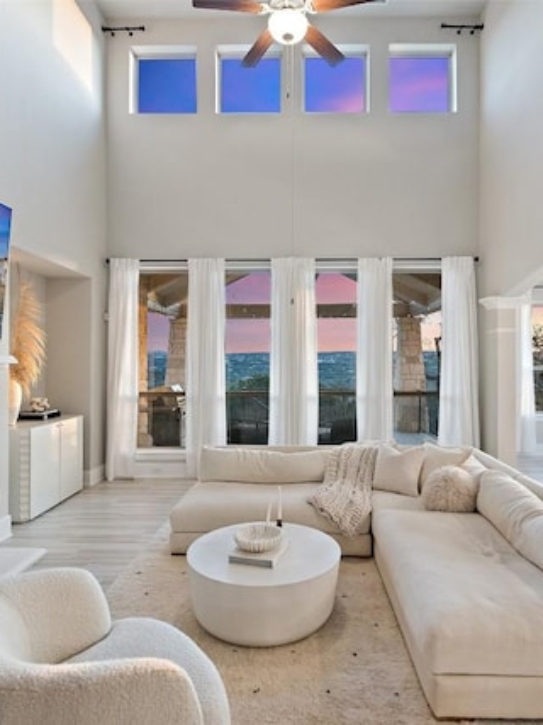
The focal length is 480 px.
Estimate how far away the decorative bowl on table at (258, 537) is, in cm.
251.9
